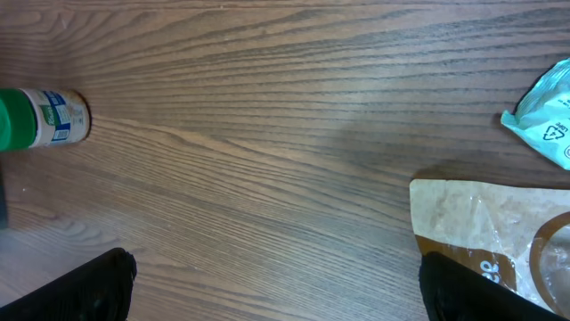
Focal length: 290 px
### In a left-right mirrored copy of the photo, which side of the bottle at <44, 119> is the teal packet at <545, 111> on, left or right?
left

### If pixel size alone were used to judge real size, would that method overestimate or underestimate the teal packet at <545, 111> relative to the bottle at <44, 119>?
overestimate

### If the camera may only move in a straight line, which of the teal packet at <545, 111> or the bottle at <44, 119> is the shorter trip to bump?
the teal packet

### Pushing it away from the image centre, which direction does the teal packet at <545, 111> go: right or left?
right

